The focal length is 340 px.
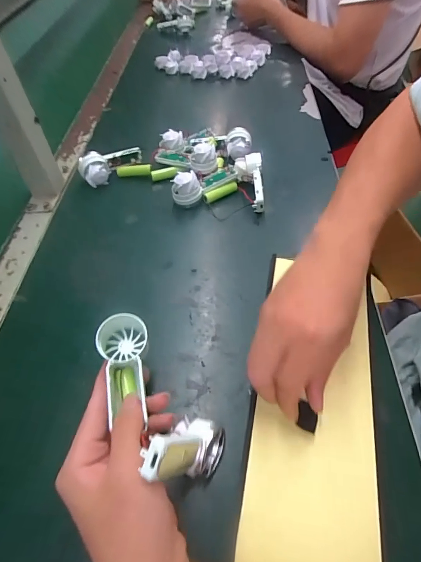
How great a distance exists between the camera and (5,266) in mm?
411

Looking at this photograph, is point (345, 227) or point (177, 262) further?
point (177, 262)

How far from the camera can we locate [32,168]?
0.450m

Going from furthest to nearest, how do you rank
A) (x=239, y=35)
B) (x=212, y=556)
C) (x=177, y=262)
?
(x=239, y=35)
(x=177, y=262)
(x=212, y=556)

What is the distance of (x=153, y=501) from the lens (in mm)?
210

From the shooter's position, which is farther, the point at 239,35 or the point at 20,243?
the point at 239,35

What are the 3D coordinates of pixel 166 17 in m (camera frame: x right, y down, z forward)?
(-0.110, -0.666, 0.851)

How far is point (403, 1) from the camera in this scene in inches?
26.91

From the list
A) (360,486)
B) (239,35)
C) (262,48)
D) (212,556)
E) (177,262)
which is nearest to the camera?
(212,556)

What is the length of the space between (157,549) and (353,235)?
0.261m

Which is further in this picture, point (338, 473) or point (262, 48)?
point (262, 48)

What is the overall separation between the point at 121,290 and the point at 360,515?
30.1 cm

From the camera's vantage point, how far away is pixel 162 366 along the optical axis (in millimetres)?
322

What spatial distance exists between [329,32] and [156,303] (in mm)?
681

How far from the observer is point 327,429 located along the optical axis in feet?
0.969

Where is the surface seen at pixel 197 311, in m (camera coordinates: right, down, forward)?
(-0.014, 0.033, 0.365)

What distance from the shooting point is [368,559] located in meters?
0.236

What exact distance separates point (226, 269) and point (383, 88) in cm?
76.1

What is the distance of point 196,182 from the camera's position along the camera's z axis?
1.486ft

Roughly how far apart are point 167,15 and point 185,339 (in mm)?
893

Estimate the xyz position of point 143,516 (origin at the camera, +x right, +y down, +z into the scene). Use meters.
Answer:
(-0.041, 0.143, 0.204)

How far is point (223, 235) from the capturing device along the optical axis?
43.5 centimetres

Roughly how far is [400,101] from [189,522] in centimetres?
43.5
